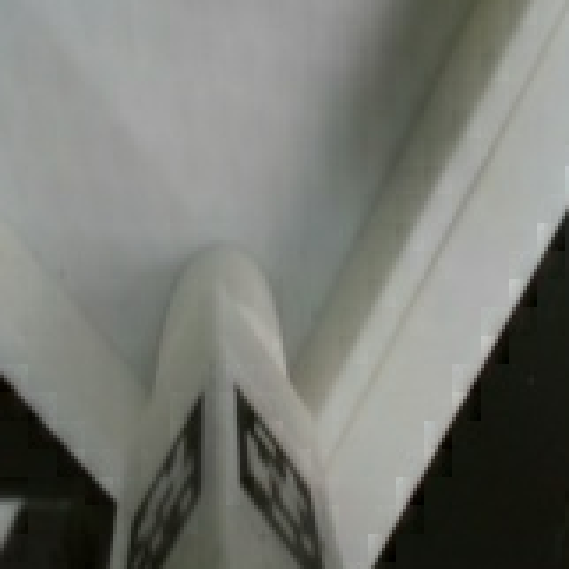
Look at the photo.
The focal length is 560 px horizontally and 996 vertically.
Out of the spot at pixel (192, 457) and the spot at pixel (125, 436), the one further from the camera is the spot at pixel (125, 436).
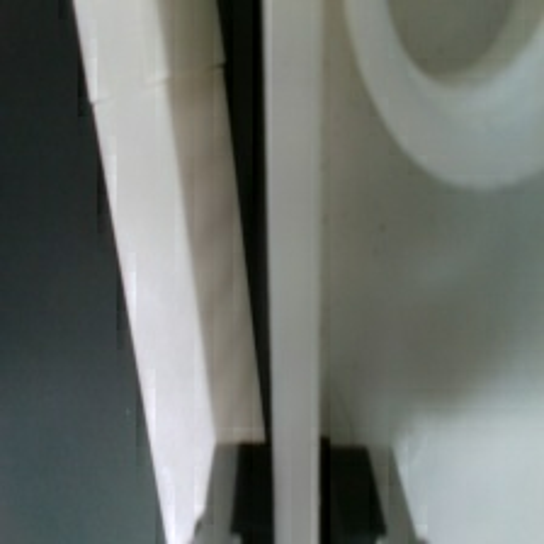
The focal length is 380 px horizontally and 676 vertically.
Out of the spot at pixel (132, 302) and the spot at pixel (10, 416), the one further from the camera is the spot at pixel (10, 416).
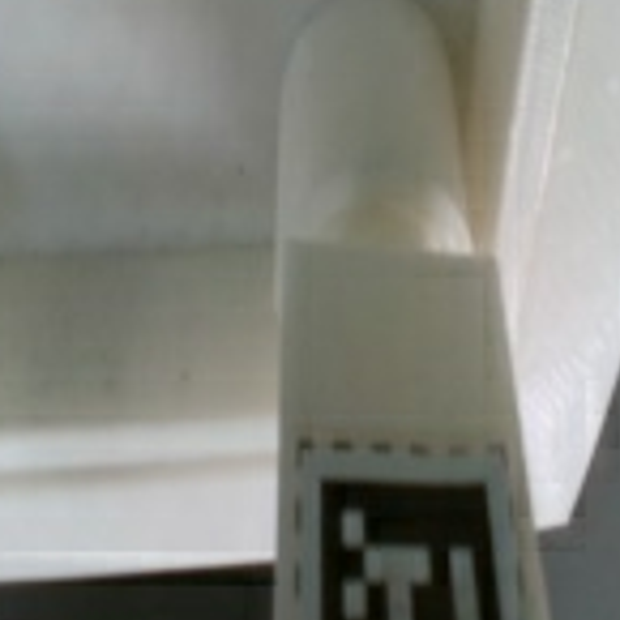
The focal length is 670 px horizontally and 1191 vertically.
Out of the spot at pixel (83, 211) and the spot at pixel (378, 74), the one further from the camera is the spot at pixel (83, 211).
